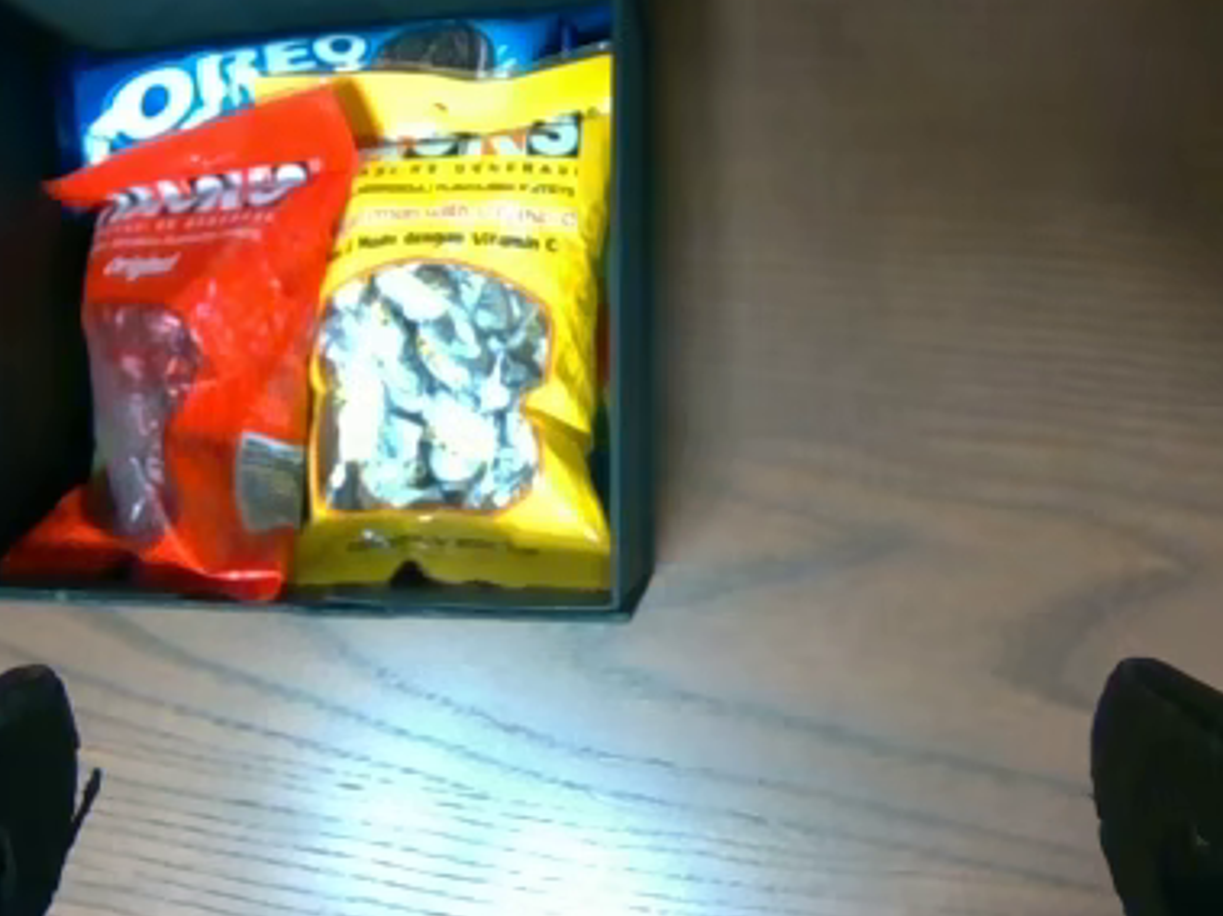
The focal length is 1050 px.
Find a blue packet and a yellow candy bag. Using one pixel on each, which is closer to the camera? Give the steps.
Blue packet: pixel (150, 95), depth ~ 33.0 cm
Yellow candy bag: pixel (459, 298), depth ~ 29.5 cm
Compare the depths: 29.5 < 33.0
Closer: yellow candy bag
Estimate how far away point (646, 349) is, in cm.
32.8
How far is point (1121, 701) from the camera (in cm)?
9.0
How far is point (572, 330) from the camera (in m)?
0.294
